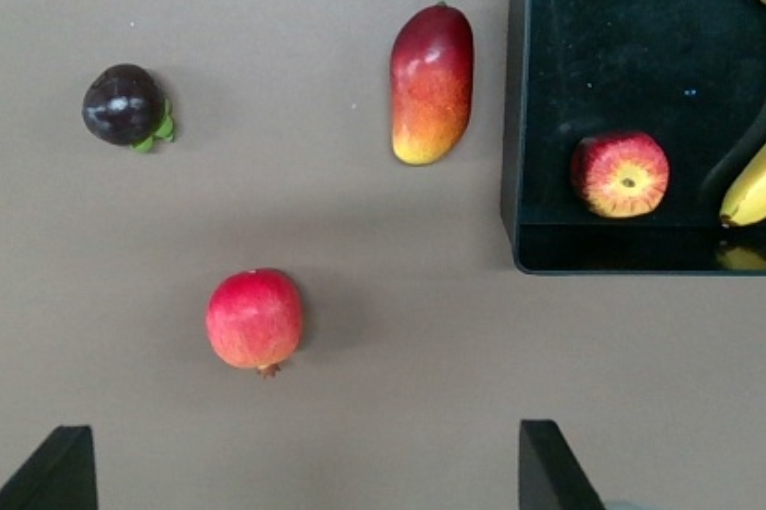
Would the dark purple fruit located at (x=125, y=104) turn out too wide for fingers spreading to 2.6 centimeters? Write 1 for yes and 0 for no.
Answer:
1
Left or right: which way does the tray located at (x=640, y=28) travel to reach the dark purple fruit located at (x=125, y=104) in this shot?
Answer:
Left.
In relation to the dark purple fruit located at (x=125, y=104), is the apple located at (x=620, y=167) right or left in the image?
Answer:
Right.
